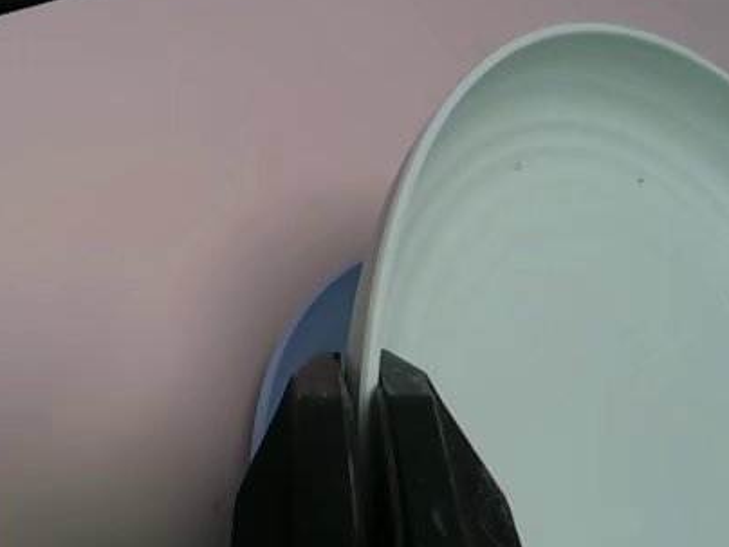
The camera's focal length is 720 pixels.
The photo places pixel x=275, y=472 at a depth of 8.9 centimeters.
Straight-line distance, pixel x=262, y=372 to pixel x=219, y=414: 2.1 centimeters.
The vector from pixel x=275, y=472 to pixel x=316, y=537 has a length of 1.6 centimeters.
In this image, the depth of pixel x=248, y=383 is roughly 21.4 centimeters.
